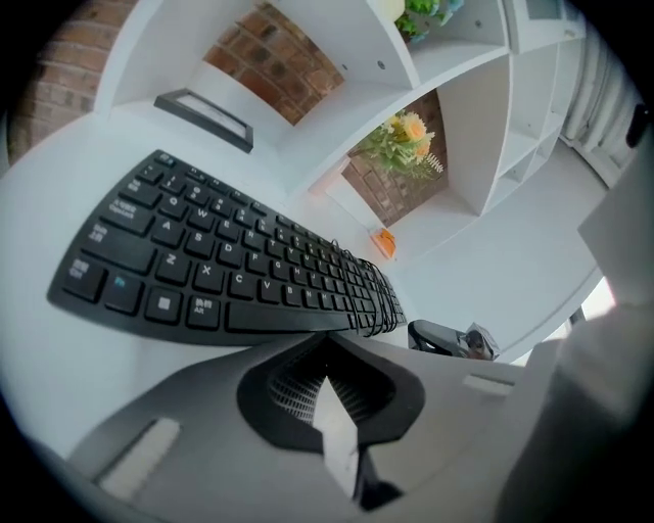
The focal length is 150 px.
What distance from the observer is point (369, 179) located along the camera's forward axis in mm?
616

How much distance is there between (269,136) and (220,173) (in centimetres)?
23.9

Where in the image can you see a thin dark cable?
[380, 305]

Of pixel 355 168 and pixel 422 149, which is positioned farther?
pixel 355 168

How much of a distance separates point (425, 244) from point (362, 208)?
38.1 centimetres

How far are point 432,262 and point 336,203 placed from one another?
550 mm

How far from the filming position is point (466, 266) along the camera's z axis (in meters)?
0.591

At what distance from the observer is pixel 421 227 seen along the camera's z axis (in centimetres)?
72.7

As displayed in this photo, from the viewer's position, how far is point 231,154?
0.532 ft

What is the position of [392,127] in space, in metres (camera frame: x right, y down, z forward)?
(0.116, -0.235, 0.213)

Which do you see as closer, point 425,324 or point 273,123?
point 425,324

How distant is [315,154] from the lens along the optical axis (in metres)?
0.199

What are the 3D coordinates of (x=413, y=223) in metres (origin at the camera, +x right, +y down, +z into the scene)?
(0.462, -0.191, 0.760)

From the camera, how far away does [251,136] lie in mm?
207

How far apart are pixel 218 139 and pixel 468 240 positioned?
3.043 feet

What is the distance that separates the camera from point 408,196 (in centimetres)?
79.0

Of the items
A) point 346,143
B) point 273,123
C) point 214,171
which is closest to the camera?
point 214,171

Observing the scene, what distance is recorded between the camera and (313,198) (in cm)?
35.5
